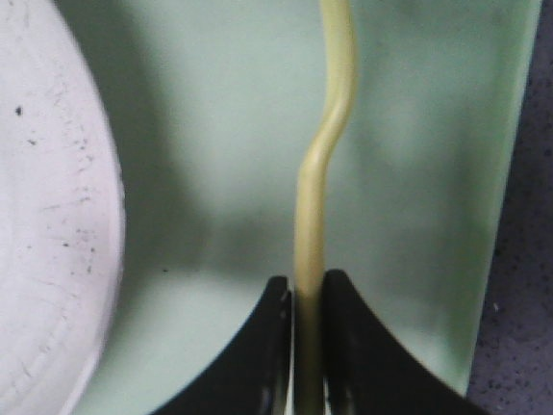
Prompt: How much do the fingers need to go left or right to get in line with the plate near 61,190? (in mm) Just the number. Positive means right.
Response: -76

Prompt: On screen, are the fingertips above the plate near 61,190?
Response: no

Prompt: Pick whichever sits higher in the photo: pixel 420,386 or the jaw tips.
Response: the jaw tips

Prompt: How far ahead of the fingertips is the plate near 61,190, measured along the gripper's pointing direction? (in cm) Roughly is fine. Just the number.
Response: 3

